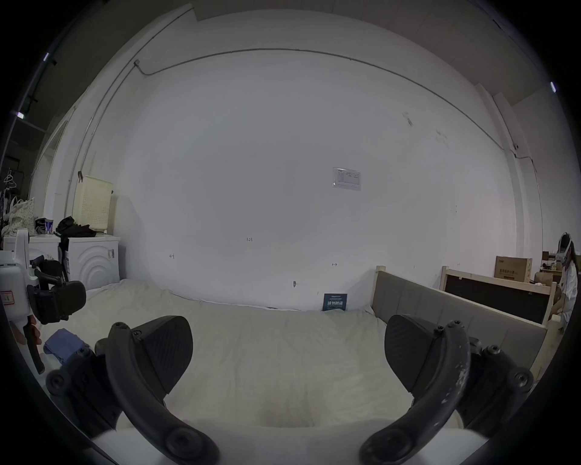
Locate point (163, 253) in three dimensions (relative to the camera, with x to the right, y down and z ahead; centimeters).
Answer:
(-104.5, 16.6, 115.4)

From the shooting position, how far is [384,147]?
4.058 ft

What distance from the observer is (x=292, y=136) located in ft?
3.972

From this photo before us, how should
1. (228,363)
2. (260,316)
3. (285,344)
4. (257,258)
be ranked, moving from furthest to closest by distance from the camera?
1. (257,258)
2. (260,316)
3. (285,344)
4. (228,363)

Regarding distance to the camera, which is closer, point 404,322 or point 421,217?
point 404,322

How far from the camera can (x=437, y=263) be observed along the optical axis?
1.222 metres

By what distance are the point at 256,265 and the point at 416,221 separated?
4.472ft

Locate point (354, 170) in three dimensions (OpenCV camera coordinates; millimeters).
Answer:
(493, -481, 1221)

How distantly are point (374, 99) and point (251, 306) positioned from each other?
2.163 meters

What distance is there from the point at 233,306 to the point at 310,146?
1.289 meters

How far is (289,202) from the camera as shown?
3.931ft

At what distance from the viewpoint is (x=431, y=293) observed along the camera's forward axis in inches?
22.12

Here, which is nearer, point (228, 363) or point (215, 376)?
point (215, 376)

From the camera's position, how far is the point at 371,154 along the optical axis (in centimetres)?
123.1

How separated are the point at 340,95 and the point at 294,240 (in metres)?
1.414

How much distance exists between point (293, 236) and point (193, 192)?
845 mm

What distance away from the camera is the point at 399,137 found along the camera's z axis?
49.10 inches

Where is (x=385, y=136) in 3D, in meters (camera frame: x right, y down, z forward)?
(0.853, -0.864, 1.241)

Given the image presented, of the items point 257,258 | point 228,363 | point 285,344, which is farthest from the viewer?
point 257,258

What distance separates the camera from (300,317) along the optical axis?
0.991 m

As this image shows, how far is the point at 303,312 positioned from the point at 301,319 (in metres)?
0.109

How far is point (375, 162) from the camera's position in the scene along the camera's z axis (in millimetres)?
1230

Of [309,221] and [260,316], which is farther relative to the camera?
[309,221]
